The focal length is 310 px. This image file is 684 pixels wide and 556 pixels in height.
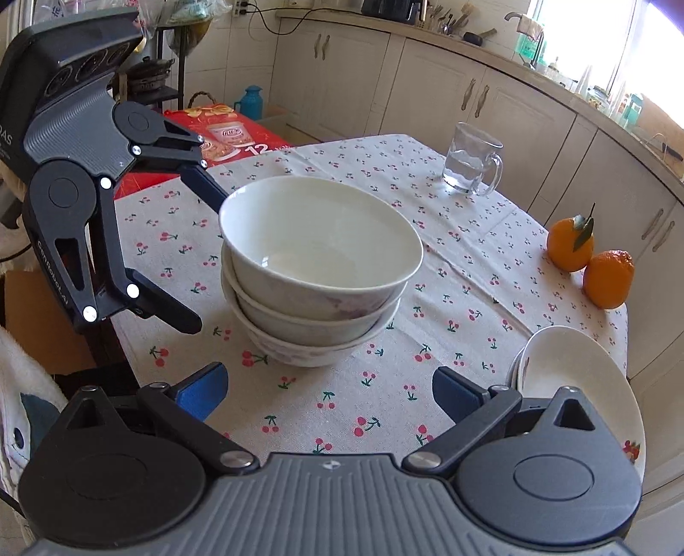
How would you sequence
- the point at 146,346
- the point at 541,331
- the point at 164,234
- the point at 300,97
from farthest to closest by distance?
1. the point at 300,97
2. the point at 164,234
3. the point at 541,331
4. the point at 146,346

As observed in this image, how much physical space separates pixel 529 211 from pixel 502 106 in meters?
0.41

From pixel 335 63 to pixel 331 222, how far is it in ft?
4.94

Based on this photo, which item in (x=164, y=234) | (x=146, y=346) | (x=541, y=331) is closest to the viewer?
(x=146, y=346)

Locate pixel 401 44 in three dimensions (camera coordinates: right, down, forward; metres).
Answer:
(0.293, -1.037, 1.000)

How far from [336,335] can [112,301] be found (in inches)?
4.40

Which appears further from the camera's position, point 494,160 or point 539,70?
point 539,70

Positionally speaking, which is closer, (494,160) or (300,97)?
(494,160)

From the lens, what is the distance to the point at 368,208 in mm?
204

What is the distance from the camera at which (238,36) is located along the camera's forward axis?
1.24 metres

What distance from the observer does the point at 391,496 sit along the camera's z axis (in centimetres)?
4.4

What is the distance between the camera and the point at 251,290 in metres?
0.14

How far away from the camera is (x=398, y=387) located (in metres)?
0.21

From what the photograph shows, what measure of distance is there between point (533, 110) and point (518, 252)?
84.5 centimetres

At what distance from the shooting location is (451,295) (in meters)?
0.29

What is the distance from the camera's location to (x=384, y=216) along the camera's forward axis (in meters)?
0.20

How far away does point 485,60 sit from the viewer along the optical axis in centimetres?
79.9

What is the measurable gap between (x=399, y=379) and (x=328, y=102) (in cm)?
159.3

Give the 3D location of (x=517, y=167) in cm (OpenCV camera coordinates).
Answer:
(68.0, -46.4, 95.6)

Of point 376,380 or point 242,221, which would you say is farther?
point 376,380

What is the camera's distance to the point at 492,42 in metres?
1.06

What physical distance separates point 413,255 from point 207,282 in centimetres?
15.9

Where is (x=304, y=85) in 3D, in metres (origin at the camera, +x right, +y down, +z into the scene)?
(-0.146, -1.133, 1.463)
